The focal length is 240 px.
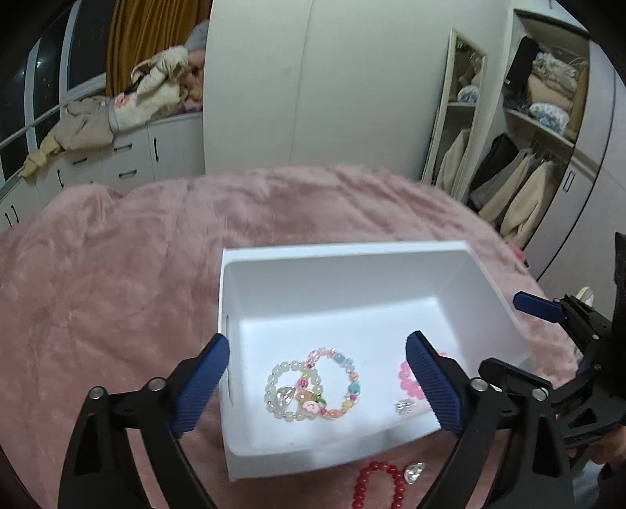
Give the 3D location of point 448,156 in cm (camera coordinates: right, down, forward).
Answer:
(116.2, -98.8, 169.3)

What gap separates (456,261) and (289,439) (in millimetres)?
283

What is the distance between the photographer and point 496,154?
1.234 meters

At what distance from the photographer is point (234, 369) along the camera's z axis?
19.7 cm

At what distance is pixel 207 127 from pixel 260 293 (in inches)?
35.47

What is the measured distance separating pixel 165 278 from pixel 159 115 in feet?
3.879

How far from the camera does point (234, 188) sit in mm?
446

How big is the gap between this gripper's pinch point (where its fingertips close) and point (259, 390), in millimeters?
136

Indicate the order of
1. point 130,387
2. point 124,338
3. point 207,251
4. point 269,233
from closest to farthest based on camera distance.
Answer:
point 130,387, point 124,338, point 207,251, point 269,233

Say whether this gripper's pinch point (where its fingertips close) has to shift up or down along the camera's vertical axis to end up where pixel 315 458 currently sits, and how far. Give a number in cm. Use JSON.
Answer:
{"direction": "down", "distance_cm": 7.4}

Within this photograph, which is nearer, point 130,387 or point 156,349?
point 130,387

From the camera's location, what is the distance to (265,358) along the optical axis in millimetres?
244

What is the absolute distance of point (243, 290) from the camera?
9.14 inches

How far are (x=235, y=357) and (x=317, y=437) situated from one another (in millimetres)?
113

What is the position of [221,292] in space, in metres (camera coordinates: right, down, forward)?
(-0.074, 0.017, 0.179)

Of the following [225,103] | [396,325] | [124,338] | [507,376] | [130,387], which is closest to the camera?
[507,376]

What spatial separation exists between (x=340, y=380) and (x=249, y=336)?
112mm

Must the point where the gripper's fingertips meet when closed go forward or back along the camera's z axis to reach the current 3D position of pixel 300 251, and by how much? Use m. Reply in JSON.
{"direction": "forward", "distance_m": 0.090}

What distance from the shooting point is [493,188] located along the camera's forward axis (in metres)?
1.320

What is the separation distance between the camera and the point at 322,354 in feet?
0.842

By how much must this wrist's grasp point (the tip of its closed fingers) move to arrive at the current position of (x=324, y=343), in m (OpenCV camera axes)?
(0.011, 0.049, 0.135)

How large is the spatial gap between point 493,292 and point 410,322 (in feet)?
0.390

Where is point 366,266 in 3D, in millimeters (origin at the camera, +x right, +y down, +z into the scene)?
(52, -4, 244)

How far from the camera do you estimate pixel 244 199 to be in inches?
16.43

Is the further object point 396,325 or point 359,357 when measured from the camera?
point 396,325

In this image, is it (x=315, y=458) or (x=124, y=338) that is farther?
(x=124, y=338)

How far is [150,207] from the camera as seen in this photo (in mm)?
365
